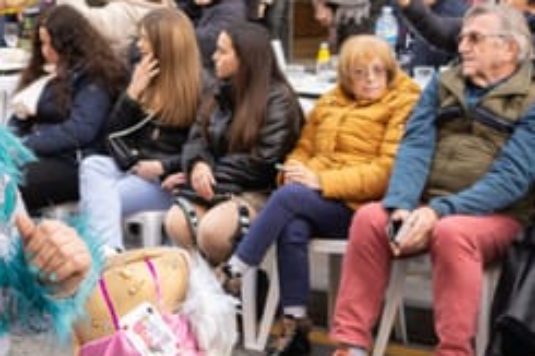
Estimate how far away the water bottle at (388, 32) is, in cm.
994.5
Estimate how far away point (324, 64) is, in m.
10.16
